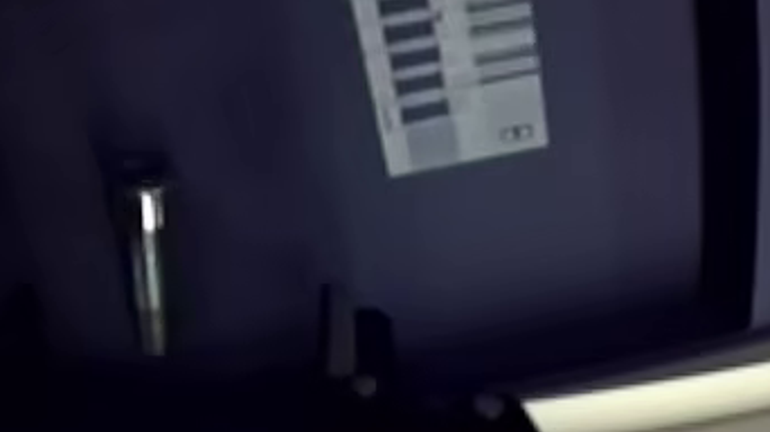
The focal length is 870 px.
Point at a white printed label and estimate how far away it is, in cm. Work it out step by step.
Location: (442, 7)
Edges: (365, 66), (535, 33)
Span in the image = √((535 - 365)² + (66 - 33)²) = 173 px
Physical span ≈ 3.6 cm
Distance from the camera = focal length × physical span / span in the image = 870 × 3.6 / 173 = 18.1 cm
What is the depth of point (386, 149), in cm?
18.6
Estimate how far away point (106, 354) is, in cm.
21.2
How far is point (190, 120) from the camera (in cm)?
18.2
